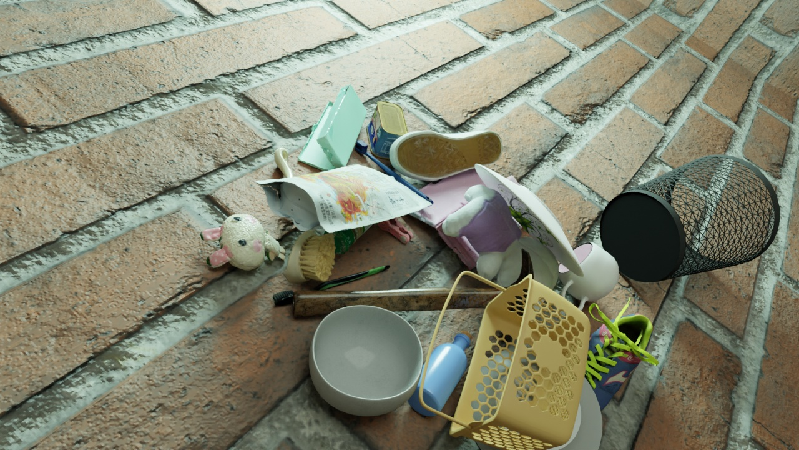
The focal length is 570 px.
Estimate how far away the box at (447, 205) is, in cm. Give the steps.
Edges: (469, 170), (469, 269)
True size parallel to the image plane: about 17.0 cm
Size in the image = 269 - 170 = 99 px
Depth = focal length * true size / size in the image = 570 * 17.0 / 99 = 97.9 cm
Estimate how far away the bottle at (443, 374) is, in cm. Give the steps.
Edges: (463, 333), (421, 415)
True size parallel to the image plane: about 11.8 cm
Size in the image = sqrt((463 - 421)^2 + (415 - 333)^2) = 92 px
Depth = focal length * true size / size in the image = 570 * 11.8 / 92 = 73.1 cm
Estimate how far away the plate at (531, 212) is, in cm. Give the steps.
Edges: (480, 164), (580, 276)
True size parallel to the image plane: about 22.6 cm
Size in the image = sqrt((580 - 480)^2 + (276 - 164)^2) = 150 px
Depth = focal length * true size / size in the image = 570 * 22.6 / 150 = 85.9 cm
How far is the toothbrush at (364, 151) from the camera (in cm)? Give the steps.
Edges: (355, 143), (433, 201)
True size parallel to the image plane: about 16.4 cm
Size in the image = sqrt((433 - 355)^2 + (201 - 143)^2) = 97 px
Depth = focal length * true size / size in the image = 570 * 16.4 / 97 = 96.4 cm
